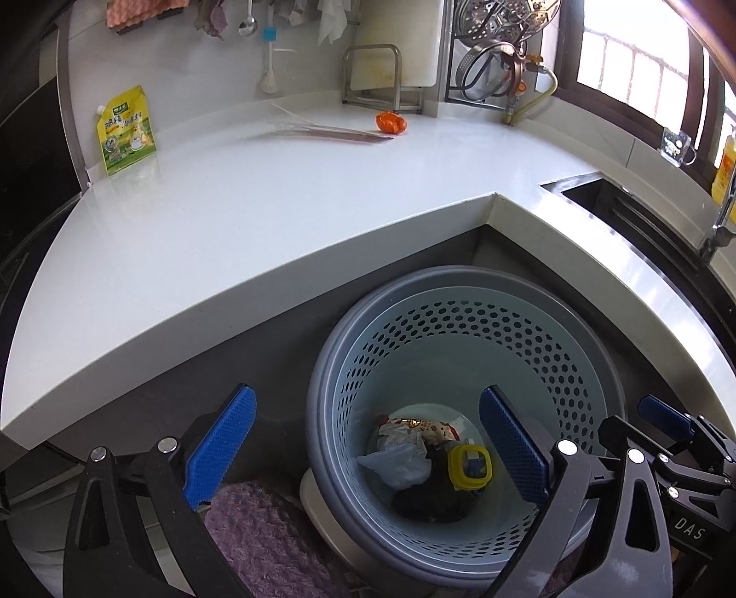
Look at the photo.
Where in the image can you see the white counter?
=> (276, 193)
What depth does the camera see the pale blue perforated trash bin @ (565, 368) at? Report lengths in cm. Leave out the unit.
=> 23.7
